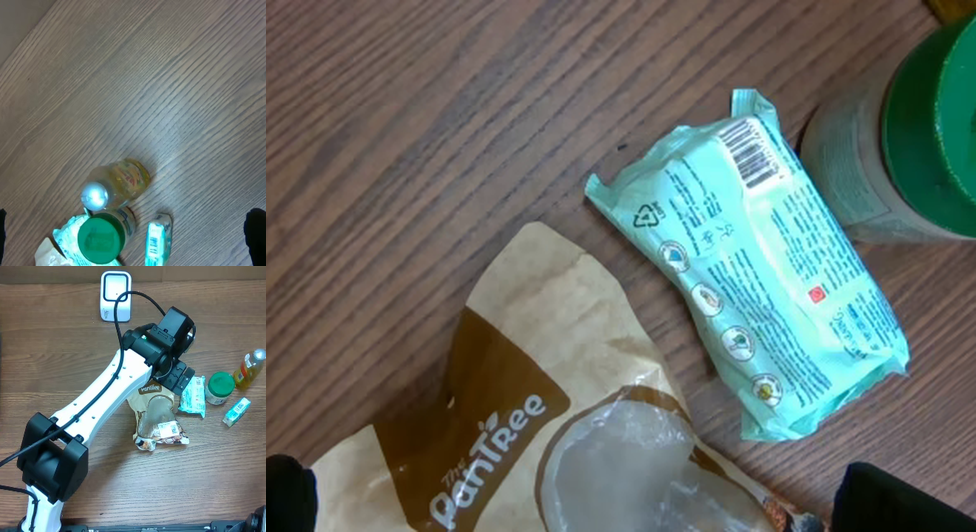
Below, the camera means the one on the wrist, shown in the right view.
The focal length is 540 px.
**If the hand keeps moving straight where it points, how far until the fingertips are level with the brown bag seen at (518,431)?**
Around 8.2 cm

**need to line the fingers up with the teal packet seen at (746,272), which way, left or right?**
Right

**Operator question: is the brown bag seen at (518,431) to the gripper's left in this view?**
Yes

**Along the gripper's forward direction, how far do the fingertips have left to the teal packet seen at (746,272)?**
Around 11.1 cm

